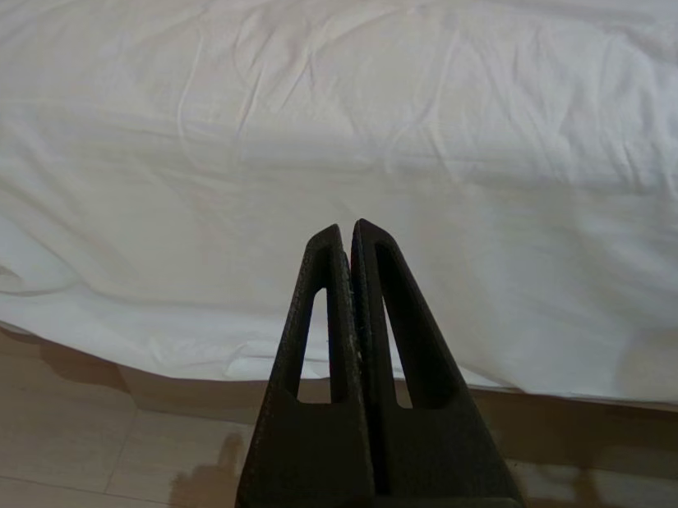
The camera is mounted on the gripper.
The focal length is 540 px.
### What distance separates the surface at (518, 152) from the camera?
14.7 inches

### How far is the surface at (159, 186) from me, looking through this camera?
16.5 inches

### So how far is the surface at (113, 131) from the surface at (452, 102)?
9.9 inches

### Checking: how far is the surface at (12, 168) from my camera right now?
16.8 inches

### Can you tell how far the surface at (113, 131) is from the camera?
15.7 inches

